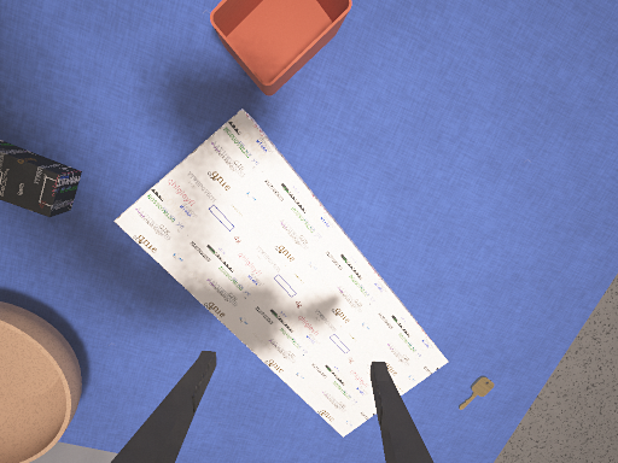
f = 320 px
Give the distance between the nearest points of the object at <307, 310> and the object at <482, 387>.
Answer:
15.3 centimeters
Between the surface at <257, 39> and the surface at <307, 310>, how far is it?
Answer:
23.6 centimeters
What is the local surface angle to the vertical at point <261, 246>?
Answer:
90 deg
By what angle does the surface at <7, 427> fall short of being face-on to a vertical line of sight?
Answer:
45 deg
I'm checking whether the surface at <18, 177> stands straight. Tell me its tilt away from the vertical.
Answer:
90 deg
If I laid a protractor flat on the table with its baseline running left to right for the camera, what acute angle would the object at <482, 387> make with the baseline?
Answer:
52 deg
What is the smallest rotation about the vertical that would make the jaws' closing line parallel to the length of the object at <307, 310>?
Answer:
49 deg
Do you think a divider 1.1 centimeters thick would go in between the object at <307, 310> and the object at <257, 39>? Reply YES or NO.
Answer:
YES
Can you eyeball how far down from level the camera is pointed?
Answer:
73 deg
